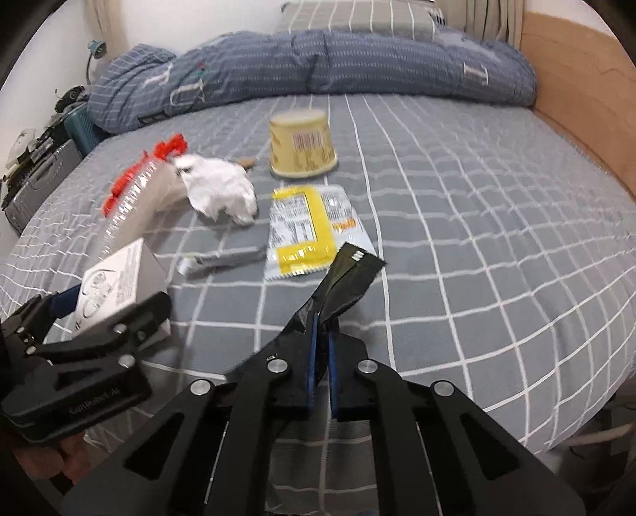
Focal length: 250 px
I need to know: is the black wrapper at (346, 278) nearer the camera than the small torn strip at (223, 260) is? Yes.
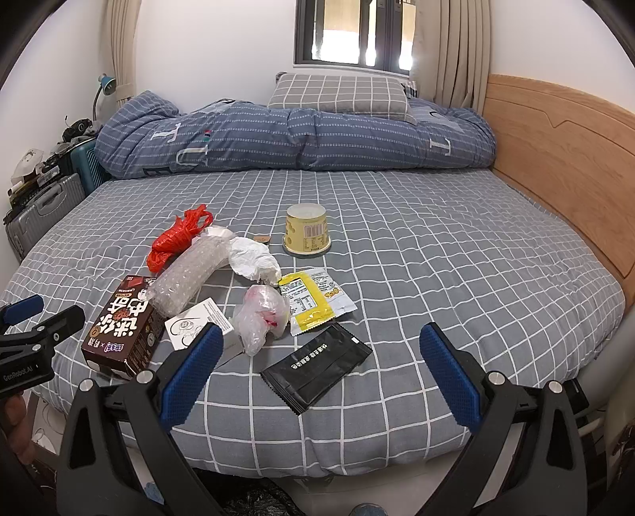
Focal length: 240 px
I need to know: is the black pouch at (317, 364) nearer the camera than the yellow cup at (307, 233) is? Yes.
